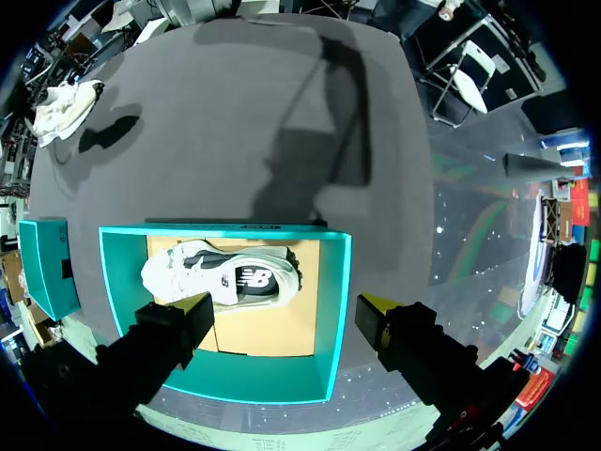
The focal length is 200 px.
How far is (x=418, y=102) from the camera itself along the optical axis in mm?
371

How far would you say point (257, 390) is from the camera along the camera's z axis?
259 millimetres

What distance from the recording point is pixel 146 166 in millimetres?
331

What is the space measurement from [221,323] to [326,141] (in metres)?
0.420

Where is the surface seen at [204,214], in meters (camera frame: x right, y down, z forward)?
(-0.167, -0.018, 0.347)

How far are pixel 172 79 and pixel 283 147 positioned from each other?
1.154ft

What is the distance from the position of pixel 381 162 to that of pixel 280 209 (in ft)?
0.755

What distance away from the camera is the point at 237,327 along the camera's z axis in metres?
0.354

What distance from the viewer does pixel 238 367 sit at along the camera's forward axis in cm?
31.4

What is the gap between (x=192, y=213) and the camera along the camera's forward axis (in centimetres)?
34.5

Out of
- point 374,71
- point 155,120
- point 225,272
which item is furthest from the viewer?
point 374,71

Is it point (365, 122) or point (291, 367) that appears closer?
point (291, 367)

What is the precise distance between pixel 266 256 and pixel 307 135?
0.775 ft

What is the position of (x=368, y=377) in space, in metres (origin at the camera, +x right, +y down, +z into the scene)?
(0.546, 1.108, 1.049)

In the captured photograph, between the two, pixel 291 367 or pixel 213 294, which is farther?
pixel 291 367

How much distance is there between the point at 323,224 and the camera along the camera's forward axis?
1.198 ft

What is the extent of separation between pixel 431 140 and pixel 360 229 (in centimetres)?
139.8

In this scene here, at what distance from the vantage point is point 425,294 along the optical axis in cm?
39.8

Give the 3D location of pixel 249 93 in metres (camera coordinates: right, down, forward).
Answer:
(-0.091, -0.271, 0.340)

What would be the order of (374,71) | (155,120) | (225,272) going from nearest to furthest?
1. (225,272)
2. (155,120)
3. (374,71)

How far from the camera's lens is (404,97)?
36.7 centimetres

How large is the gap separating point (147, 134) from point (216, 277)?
360mm

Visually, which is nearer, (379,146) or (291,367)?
(291,367)
